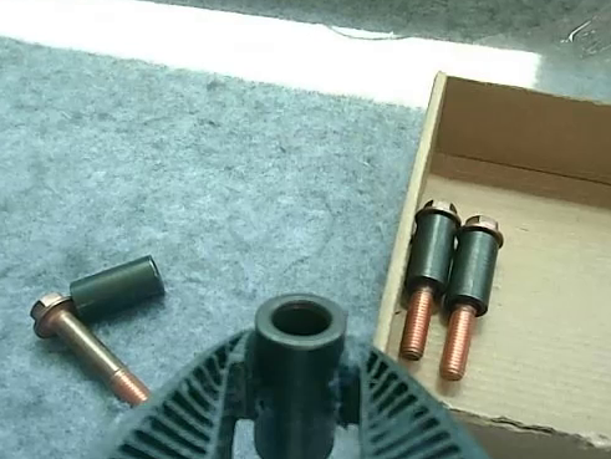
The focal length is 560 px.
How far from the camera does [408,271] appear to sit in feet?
0.771

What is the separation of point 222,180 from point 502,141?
0.141m

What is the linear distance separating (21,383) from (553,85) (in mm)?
313

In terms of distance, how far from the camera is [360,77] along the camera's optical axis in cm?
33.3

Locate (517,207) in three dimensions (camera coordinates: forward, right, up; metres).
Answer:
(0.273, 0.104, 0.011)

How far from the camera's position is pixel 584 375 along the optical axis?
8.76 inches

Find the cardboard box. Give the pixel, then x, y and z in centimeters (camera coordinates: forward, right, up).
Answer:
[563, 129], at (26.2, 12.1, 4.7)

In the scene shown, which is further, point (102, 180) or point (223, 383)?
point (102, 180)

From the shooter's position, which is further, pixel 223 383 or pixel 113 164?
pixel 113 164

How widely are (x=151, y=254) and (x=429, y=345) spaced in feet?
0.428

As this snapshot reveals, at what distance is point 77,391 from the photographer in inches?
8.76

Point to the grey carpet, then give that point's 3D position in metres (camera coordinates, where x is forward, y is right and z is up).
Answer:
(164,154), at (0.296, -0.073, 0.039)

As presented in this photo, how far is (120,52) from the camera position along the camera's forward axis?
346mm

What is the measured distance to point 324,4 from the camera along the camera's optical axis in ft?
1.237

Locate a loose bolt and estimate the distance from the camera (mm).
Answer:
(90, 347), 223 mm

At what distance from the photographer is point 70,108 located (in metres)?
0.316

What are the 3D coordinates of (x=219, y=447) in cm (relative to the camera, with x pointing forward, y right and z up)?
(9.3, -1.4, -3.6)

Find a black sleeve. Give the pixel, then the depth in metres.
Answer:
(295, 391), 0.112 metres

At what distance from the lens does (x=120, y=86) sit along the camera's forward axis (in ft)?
1.076

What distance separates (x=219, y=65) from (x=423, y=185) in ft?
0.526

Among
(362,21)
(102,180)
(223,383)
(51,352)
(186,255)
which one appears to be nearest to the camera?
(223,383)
